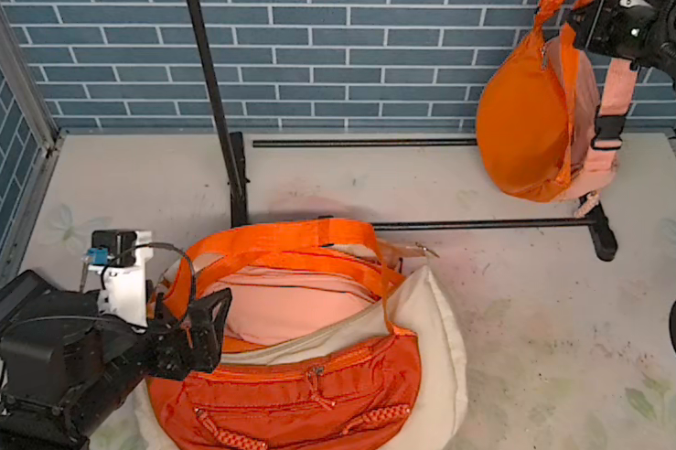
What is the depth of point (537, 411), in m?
0.910
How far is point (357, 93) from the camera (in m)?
1.209
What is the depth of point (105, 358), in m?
0.570
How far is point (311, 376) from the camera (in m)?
0.763
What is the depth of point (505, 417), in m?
0.903
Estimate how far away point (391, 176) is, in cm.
117.9
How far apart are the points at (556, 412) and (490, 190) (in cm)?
38.4
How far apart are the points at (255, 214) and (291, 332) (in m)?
0.312
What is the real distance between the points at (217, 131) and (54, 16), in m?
0.353
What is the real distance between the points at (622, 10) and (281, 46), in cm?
55.8
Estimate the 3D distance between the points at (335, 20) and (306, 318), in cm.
50.0
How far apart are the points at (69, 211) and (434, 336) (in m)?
0.663
